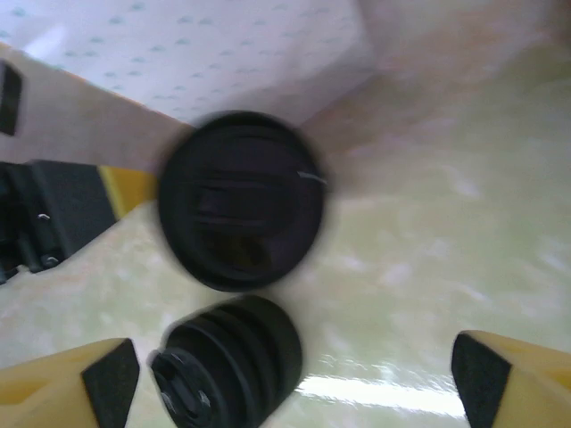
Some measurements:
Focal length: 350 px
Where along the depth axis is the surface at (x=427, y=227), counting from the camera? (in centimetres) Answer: 22.8 cm.
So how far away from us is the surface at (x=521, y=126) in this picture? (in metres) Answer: 0.208 m.
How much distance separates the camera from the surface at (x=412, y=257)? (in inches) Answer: 9.1 in.
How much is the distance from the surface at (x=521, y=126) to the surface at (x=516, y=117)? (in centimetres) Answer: 0.6 cm.
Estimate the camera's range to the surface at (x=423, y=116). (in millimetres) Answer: 232 mm.
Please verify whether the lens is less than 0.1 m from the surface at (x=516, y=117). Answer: No.
